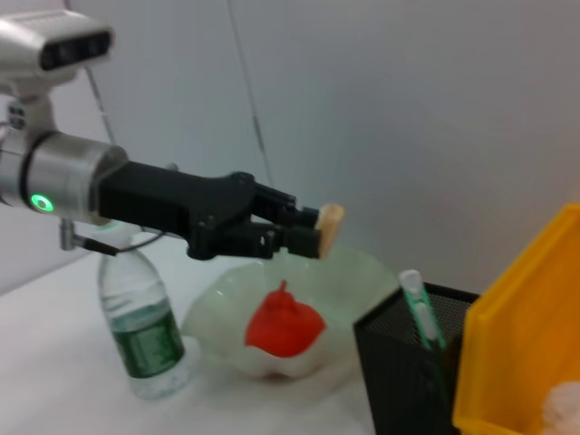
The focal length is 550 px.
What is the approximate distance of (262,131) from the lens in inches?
27.70

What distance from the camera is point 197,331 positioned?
555 mm

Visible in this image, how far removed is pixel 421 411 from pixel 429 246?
247mm

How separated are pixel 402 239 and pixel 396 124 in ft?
0.435

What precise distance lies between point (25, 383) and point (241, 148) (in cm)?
38.5

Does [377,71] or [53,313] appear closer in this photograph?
[377,71]

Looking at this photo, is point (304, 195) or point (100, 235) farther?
point (304, 195)

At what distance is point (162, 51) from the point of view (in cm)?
78.2

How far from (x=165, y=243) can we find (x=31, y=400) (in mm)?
406

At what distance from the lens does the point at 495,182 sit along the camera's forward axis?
0.505 meters

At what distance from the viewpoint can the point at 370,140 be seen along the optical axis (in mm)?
586

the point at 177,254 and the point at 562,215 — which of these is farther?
the point at 177,254

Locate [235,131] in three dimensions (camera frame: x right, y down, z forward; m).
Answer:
(-0.083, -0.118, 0.743)

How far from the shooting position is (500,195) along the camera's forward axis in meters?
0.506

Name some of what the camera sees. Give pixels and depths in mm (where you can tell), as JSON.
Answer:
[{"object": "tan eraser", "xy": [331, 227], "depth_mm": 411}, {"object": "yellow trash can", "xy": [526, 344], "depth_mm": 388}, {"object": "green-and-white glue stick", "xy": [419, 309], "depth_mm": 407}, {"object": "paper ball", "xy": [566, 402]}, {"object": "bottle", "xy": [146, 336], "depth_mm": 513}, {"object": "pale-green fruit plate", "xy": [362, 273], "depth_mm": 599}]

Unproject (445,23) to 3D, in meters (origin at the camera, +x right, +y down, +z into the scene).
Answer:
(0.129, -0.169, 0.477)

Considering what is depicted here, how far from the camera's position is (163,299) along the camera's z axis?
0.526m

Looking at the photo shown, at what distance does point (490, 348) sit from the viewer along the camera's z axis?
35.2 cm
